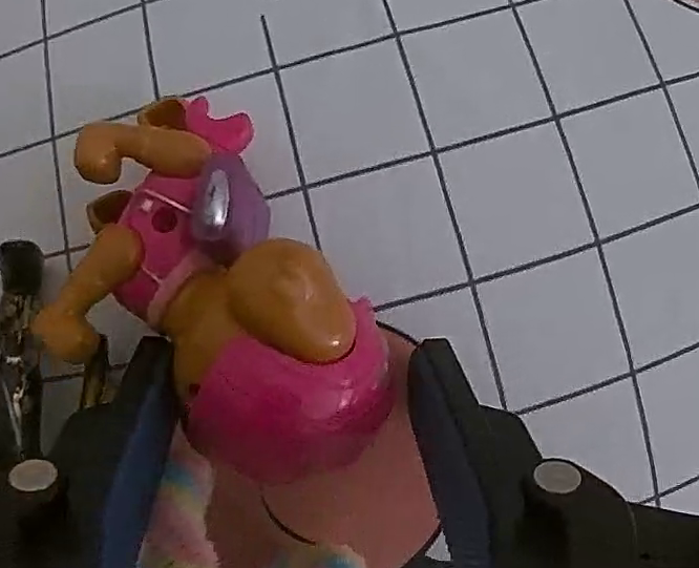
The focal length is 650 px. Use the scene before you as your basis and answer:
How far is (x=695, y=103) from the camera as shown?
0.14 meters

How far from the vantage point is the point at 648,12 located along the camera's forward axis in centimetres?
13.8

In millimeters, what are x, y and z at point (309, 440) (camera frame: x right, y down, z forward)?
(-6, 24, 97)

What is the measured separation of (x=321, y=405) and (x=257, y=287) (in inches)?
0.79

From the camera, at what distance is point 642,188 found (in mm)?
135

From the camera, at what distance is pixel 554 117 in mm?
137

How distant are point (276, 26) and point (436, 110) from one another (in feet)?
0.14

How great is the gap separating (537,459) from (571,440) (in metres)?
0.05

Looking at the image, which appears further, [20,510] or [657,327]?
[657,327]

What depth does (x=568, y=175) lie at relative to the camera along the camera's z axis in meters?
0.14

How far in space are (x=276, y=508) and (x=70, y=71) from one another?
0.12 m

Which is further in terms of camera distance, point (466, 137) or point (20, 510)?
point (466, 137)

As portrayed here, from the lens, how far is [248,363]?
95mm

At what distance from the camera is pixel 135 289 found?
107mm

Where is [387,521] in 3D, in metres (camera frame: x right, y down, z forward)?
(0.009, 0.051, 0.133)

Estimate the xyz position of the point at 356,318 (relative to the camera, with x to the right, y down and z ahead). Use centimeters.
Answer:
(0.1, 0.6, 10.4)

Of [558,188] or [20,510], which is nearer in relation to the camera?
[20,510]

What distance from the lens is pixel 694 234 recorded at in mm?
133

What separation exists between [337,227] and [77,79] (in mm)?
77

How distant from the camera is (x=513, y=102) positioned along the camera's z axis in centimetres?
13.8

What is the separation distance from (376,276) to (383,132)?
0.03 meters
